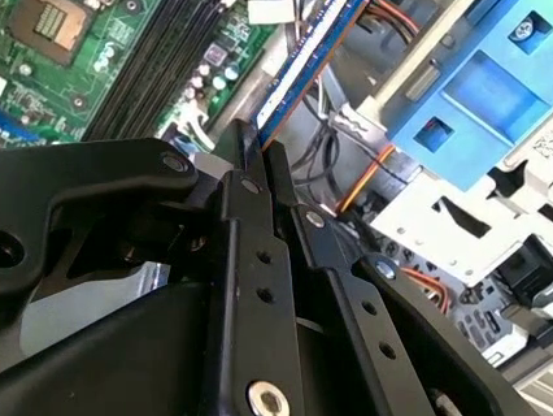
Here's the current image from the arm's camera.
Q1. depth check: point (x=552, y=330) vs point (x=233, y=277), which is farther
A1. Point (x=552, y=330).

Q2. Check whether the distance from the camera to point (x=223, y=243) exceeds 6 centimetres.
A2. Yep.

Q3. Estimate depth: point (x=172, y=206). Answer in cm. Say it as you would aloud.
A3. Eleven centimetres.

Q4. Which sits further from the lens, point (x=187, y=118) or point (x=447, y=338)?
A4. Point (x=187, y=118).

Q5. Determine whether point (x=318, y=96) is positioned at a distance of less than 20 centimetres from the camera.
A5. Nope.

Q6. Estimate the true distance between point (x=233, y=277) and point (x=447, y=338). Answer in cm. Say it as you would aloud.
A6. Five centimetres.

